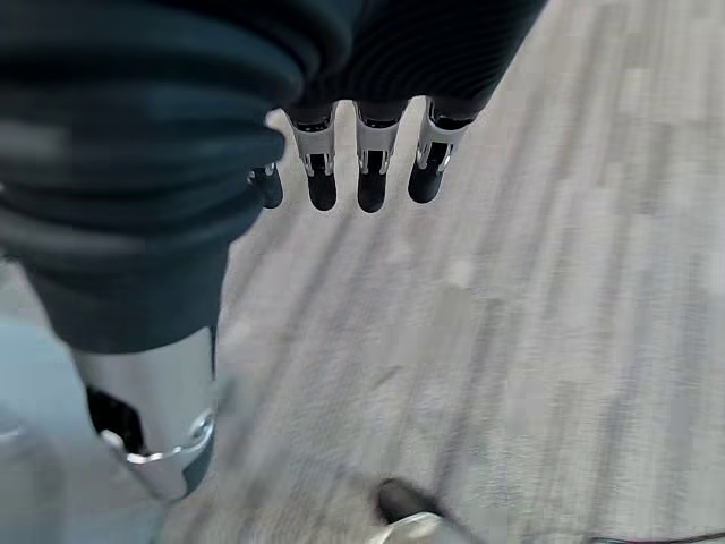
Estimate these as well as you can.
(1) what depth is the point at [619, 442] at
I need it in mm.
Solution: approx. 470 millimetres
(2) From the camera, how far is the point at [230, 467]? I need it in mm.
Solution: approx. 501 millimetres
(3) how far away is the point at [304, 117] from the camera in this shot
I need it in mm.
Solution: approx. 109 millimetres
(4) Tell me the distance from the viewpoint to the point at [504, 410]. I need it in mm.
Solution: approx. 499 millimetres
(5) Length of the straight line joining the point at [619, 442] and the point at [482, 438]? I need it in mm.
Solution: approx. 175 millimetres
